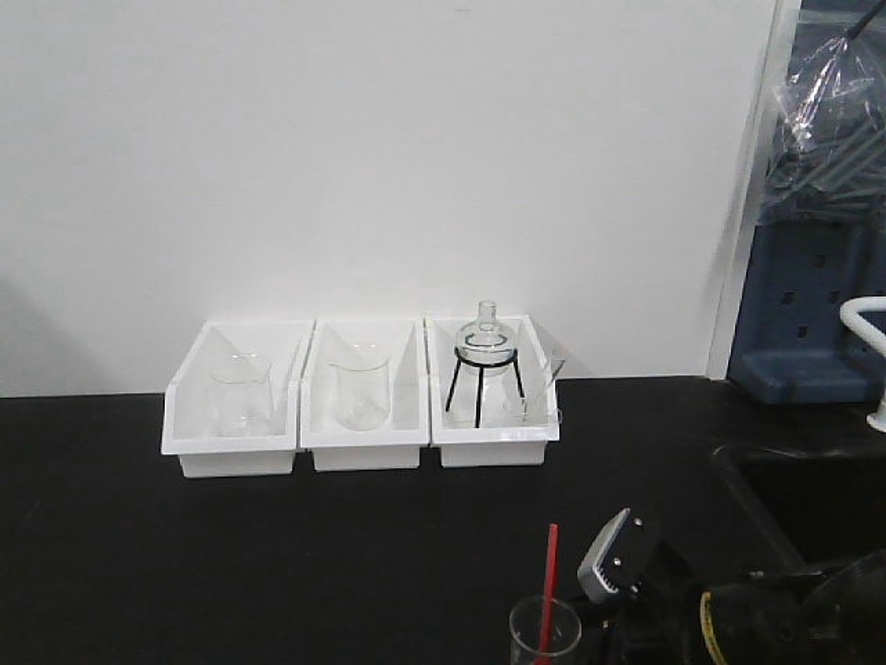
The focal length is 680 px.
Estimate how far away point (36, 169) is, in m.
0.880
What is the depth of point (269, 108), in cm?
87.5
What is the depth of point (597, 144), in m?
0.918
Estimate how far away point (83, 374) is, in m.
1.010
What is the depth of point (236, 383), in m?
0.994
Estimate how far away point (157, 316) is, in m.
0.985
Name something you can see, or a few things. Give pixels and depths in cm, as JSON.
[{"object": "round glass flask", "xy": [489, 349], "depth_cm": 90.2}, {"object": "black wire tripod stand", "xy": [483, 363], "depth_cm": 86.8}, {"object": "clear plastic wrap", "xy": [829, 146], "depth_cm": 85.7}, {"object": "blue pegboard drying rack", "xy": [820, 250], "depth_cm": 96.6}, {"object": "white faucet pipe", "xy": [850, 312], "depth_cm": 83.9}]
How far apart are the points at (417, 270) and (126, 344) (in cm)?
44.1
